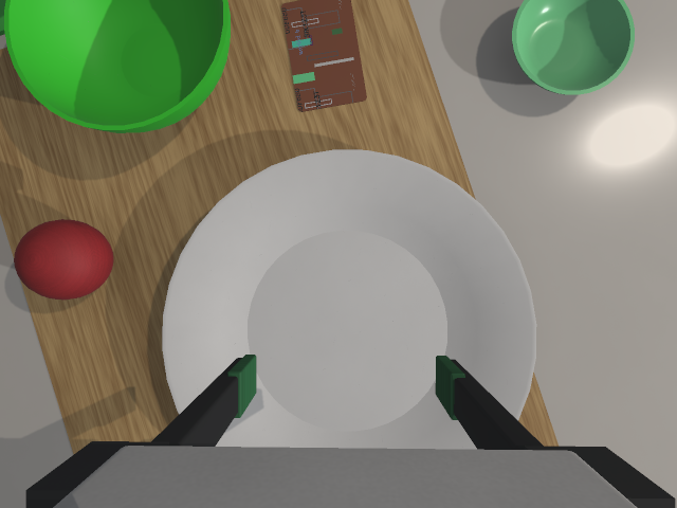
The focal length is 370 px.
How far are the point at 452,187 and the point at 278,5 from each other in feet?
0.644

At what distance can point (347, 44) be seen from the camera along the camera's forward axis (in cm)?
28.8

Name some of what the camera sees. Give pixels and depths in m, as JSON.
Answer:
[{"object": "card", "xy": [324, 53], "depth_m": 0.289}, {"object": "bowl", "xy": [119, 58], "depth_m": 0.291}, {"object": "ball", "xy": [63, 259], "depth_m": 0.241}, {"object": "plate", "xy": [349, 304], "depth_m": 0.282}]

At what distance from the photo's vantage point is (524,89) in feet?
0.935

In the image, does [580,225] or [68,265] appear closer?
[68,265]

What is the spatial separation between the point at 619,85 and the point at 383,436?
318mm

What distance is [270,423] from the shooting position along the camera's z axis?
27.9cm

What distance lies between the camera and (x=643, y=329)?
0.279m

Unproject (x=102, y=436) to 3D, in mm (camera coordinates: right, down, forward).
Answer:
(-184, 142, 291)

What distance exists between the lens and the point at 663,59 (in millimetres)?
282

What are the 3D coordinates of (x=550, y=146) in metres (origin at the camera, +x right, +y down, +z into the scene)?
(0.161, -0.081, 0.284)

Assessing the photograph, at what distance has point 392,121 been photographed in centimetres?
28.7

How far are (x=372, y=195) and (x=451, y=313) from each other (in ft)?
0.347

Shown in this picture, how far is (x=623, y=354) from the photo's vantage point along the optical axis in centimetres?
28.0

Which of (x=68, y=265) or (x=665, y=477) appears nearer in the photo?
(x=68, y=265)

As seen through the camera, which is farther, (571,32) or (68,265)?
(571,32)

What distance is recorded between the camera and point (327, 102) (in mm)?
288

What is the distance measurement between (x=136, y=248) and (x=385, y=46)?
0.817ft
